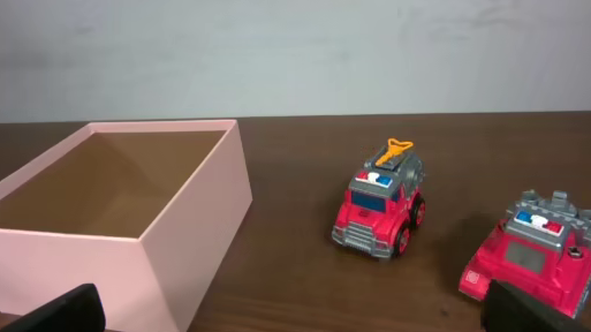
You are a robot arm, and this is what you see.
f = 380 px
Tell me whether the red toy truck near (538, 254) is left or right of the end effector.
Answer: Right
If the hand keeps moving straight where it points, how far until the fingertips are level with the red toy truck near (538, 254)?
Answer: 11.3 cm
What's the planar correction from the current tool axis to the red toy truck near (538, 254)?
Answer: Right: 15.5 cm; down: 7.1 cm
